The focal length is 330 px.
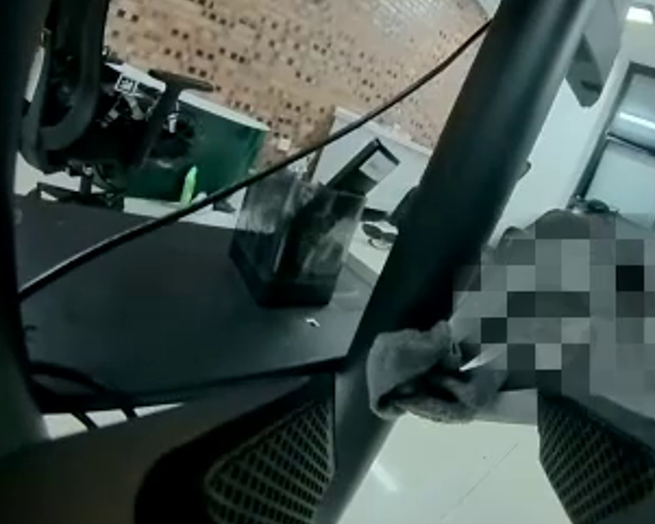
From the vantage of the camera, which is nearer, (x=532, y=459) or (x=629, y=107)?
(x=532, y=459)

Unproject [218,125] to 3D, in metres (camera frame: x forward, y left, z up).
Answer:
(1.756, 0.619, 0.720)

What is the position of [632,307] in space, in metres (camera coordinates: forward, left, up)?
(0.107, -0.134, -0.026)

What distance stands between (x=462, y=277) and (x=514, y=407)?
0.240ft

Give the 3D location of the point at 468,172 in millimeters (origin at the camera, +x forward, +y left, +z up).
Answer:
(145, -67, 43)

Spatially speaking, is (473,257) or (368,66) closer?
(473,257)

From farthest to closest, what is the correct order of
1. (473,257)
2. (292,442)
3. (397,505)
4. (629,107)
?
1. (629,107)
2. (397,505)
3. (473,257)
4. (292,442)

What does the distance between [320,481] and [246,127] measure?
6.727 feet

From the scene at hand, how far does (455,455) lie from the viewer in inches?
35.39

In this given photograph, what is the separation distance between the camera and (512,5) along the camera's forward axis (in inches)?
4.68

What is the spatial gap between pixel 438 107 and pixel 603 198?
6.585ft

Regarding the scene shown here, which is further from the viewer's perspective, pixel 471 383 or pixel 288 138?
pixel 288 138

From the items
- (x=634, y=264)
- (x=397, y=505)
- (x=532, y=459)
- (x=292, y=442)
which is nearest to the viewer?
(x=292, y=442)

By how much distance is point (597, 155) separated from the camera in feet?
8.307

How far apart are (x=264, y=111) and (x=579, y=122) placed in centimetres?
301.5

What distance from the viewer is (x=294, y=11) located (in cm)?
203.9

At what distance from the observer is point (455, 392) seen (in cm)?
14.2

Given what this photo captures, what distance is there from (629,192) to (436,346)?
3667mm

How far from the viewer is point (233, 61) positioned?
208.7 cm

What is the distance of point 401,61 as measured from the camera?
254.6cm

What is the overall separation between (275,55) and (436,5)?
5.176ft

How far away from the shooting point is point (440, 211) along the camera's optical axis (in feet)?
0.513

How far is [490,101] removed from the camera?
0.133 m
